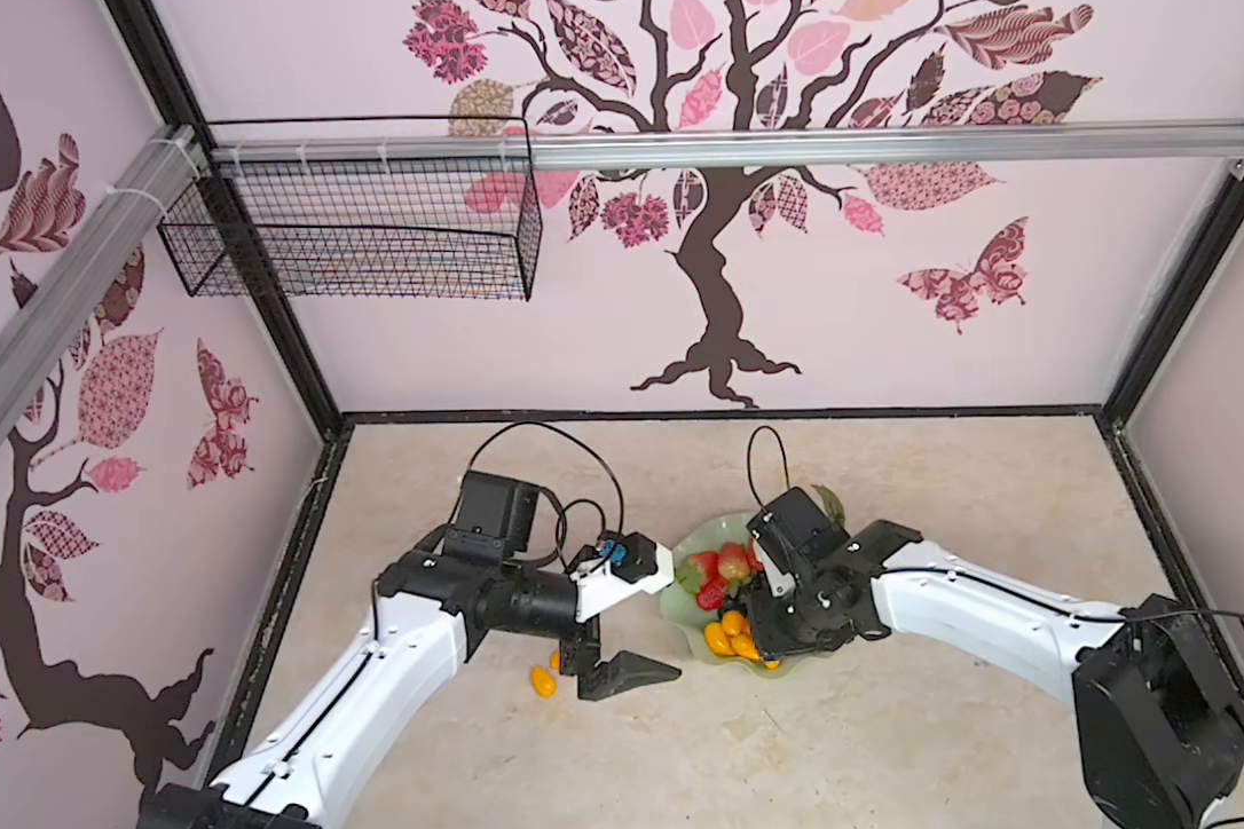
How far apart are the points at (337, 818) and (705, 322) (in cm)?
84.5
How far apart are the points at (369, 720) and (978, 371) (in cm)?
102.1
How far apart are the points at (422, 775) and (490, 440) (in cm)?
44.3
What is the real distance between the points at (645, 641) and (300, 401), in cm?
62.3
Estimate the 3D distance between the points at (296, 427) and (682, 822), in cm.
78.9
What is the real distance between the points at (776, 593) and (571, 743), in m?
0.29
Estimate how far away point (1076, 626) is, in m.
0.53
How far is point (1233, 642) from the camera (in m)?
1.05
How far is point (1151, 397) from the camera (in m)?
1.22
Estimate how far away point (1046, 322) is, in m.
1.19
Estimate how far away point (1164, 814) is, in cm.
48.9
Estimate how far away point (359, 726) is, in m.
0.48
